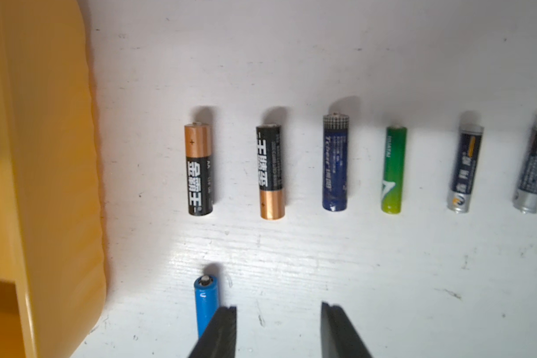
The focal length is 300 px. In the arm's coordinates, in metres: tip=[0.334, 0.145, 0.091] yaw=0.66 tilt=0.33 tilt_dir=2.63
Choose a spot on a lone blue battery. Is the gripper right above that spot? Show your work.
Lone blue battery: at (206, 301)
Where the gripper would land: (293, 222)
Error right in the picture ≈ -0.049 m
Error up in the picture ≈ -0.044 m
Picture right, in the arm's axes = (cos(yaw), sin(yaw)) = (cos(0.66), sin(0.66)) = (0.790, 0.613)
Picture up, in the arm's axes = (-sin(yaw), cos(yaw)) = (-0.613, 0.790)
Move = error right × picture right + error up × picture up = -0.049 × (0.790, 0.613) + (-0.044) × (-0.613, 0.790) = (-0.012, -0.065) m
Target = tip + move = (0.334, 0.145) + (-0.012, -0.065) = (0.322, 0.080) m
Distance to move = √((-0.012)² + (-0.065)²) = 0.066 m
Lined up (within 0.02 m)? 0.066 ≥ 0.02, so no
